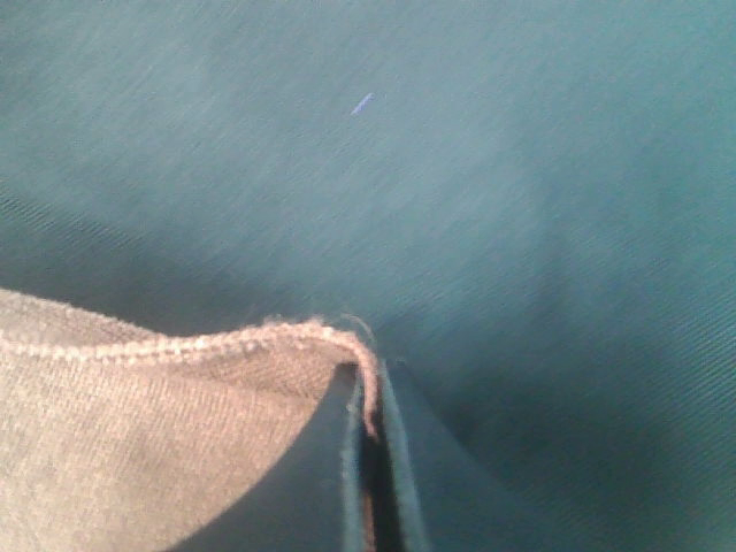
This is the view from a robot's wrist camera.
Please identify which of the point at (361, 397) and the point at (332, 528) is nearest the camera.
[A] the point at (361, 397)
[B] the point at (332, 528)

B

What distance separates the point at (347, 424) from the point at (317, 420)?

0.5 cm

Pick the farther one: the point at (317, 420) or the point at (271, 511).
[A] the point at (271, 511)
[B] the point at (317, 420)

B

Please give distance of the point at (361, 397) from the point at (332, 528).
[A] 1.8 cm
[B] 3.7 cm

B

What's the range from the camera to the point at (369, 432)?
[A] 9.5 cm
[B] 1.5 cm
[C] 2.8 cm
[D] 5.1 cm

A

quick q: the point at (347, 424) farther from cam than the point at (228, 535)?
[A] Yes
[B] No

A

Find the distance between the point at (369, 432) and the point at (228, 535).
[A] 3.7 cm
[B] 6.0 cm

A

